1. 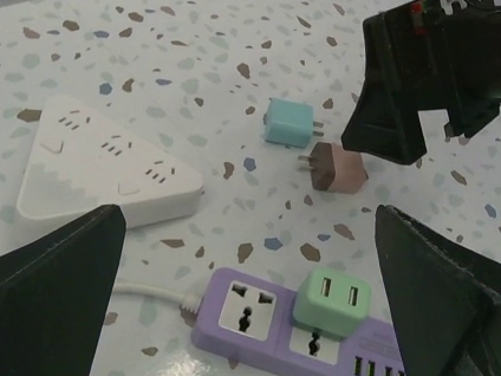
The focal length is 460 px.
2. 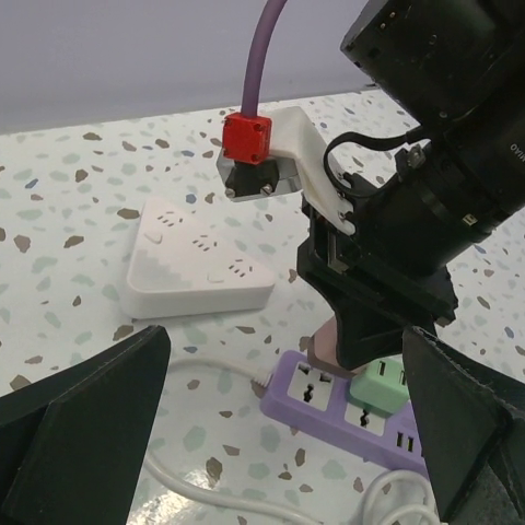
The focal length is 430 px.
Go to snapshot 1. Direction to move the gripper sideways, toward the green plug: right.
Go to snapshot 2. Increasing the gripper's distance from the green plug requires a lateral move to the left.
